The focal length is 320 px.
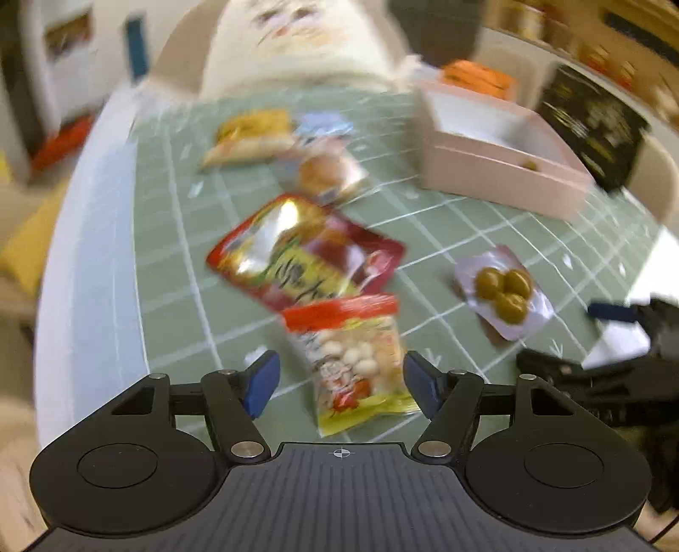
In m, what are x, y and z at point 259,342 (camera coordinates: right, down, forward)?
(-0.051, 0.040, 0.196)

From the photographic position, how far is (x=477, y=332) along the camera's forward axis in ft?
0.688

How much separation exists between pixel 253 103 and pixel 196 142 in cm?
15.0

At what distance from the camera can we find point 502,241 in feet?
0.902

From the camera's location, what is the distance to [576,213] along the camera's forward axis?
12.78 inches

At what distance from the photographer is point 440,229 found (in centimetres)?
27.7

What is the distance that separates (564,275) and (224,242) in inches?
12.31

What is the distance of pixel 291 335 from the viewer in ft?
0.594

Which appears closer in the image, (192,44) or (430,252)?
(430,252)

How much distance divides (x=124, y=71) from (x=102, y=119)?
119.0 cm

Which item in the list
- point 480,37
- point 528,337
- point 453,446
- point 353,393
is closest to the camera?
point 453,446

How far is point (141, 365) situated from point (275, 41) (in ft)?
1.868

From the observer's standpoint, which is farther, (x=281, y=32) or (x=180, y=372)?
(x=281, y=32)

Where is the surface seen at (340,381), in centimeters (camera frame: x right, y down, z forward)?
(0.1, 5.4, 16.3)

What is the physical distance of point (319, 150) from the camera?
11.92 inches

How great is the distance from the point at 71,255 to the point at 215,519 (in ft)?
1.053

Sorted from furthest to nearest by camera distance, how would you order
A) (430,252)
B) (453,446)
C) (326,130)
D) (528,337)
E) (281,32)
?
(281,32) → (326,130) → (430,252) → (528,337) → (453,446)

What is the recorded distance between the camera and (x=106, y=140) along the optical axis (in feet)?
1.300

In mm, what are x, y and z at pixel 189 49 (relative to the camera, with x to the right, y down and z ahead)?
(-335, -513, 510)

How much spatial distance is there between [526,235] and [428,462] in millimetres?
297

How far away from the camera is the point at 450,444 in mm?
61

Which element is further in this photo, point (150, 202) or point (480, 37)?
point (480, 37)

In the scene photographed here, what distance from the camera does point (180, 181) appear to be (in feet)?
1.002
